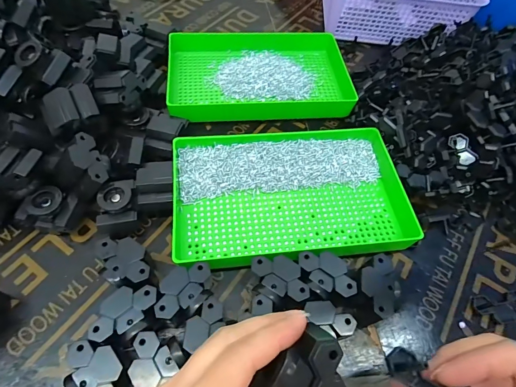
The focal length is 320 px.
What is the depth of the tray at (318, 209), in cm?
35.7
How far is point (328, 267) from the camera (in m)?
0.290
